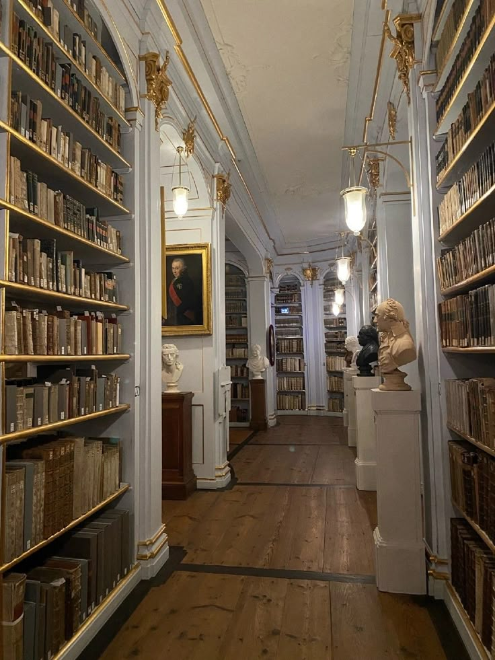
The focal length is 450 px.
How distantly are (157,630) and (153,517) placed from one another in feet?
2.38

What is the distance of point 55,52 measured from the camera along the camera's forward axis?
201cm

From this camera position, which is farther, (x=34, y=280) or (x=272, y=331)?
(x=272, y=331)

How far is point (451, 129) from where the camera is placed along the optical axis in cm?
226

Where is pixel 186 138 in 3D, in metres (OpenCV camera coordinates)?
(-0.52, -1.65, 3.87)

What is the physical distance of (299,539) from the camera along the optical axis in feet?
10.6

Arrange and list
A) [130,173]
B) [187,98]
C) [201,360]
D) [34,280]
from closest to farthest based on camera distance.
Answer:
1. [34,280]
2. [130,173]
3. [187,98]
4. [201,360]

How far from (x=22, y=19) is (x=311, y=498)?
3.94 meters

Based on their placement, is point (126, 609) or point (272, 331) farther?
point (272, 331)

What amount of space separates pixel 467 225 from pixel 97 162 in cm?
196

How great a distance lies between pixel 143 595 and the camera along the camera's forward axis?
2.49m

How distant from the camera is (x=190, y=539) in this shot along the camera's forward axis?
3.27m

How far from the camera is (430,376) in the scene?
2514mm

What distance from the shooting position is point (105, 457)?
7.91ft

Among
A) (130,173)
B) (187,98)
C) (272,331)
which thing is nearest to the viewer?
(130,173)

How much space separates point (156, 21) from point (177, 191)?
1.18 metres

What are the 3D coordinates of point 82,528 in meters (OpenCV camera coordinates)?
(-0.85, 1.02, 2.31)

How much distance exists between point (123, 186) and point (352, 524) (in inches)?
117

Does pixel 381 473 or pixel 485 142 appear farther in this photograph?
pixel 381 473

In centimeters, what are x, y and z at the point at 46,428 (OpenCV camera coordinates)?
(-82, 40, 184)

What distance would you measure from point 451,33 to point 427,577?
9.28 ft

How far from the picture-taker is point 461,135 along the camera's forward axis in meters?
2.12

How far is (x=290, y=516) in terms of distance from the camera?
3691 mm
